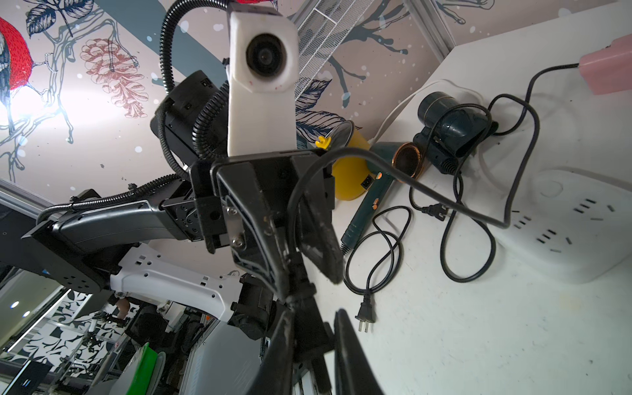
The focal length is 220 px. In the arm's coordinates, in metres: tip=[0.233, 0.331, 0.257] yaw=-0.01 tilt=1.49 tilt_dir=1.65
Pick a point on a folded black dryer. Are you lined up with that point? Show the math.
Folded black dryer: at (451, 130)
Spot straight below the gripper: (315, 321)
Offset right in the picture: about 0.146 m
Offset up in the picture: about 0.328 m
Picture right, in the arm's axes = (cos(yaw), sin(yaw)) = (cos(-0.01), sin(-0.01)) = (1.000, -0.010)
Picture up, in the arm's axes = (-sin(yaw), cos(yaw)) = (0.010, 1.000)
Move = offset right * picture right + offset up * picture up = 0.146 * (1.000, -0.010) + 0.328 * (0.010, 1.000) = (0.149, 0.327) m
Goal = tip + move = (0.233, 0.331) + (0.149, 0.327) = (0.382, 0.658) m
Distance to move = sqrt(0.149^2 + 0.327^2) = 0.359 m
Lined up (within 0.02 m)? 0.359 >= 0.02, so no
